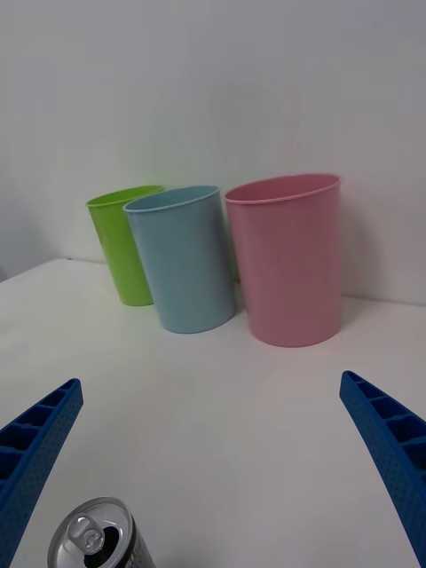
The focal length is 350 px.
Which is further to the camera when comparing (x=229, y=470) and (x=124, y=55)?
(x=124, y=55)

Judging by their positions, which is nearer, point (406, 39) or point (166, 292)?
point (406, 39)

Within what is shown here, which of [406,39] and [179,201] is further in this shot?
[179,201]

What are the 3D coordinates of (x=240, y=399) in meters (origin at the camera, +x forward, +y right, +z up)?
(0.438, 0.040, -0.142)

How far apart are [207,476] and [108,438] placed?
138 millimetres

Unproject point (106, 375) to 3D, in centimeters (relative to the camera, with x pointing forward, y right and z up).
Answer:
(53.5, -15.9, -13.7)

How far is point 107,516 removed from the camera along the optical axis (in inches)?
8.70

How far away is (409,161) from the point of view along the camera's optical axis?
1.540ft

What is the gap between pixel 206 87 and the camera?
597mm

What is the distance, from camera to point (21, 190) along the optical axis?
112.6 centimetres

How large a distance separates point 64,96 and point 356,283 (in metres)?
0.769

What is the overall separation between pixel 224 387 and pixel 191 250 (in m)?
0.209

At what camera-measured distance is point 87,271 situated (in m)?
1.020

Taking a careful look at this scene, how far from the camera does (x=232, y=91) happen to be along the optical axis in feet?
1.879

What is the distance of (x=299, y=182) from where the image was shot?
0.540 meters

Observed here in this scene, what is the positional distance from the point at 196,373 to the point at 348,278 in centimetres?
31.1

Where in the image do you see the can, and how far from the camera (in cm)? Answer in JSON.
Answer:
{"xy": [98, 537], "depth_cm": 21.1}

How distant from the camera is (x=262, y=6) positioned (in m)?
0.492
